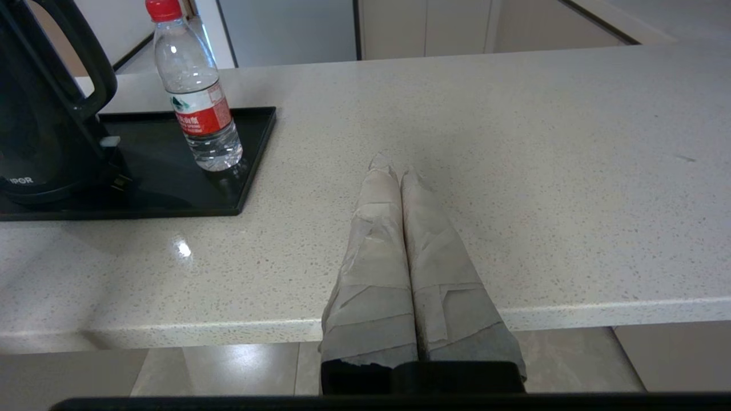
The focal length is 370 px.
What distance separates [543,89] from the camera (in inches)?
23.53

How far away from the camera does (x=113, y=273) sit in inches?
14.51

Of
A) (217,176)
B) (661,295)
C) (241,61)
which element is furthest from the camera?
(241,61)

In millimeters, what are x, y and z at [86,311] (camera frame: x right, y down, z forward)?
(-261, 96, 338)

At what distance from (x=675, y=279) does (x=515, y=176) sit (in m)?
0.183

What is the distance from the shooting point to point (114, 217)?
1.424ft

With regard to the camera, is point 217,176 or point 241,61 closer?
point 217,176

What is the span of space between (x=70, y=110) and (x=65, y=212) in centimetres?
12.2

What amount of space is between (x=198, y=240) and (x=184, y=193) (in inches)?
3.36

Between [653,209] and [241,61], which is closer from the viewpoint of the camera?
[653,209]

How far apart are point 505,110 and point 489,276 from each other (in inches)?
12.12

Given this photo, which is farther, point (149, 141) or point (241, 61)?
point (241, 61)

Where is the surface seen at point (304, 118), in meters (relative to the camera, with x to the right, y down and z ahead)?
(-0.096, -0.137, 0.562)

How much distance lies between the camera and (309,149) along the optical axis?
0.505 m

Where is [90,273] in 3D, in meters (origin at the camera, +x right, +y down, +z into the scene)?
(-0.280, 0.067, 0.369)

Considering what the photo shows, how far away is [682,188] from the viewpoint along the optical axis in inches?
16.49

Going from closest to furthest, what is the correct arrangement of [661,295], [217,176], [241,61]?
[661,295] → [217,176] → [241,61]

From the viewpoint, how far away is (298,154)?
50.0 cm

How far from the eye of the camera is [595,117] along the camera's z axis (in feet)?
1.738

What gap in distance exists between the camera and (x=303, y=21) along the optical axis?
1.645 m

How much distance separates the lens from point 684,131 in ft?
1.637

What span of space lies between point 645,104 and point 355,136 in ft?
1.457

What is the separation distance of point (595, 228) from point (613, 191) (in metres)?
0.070
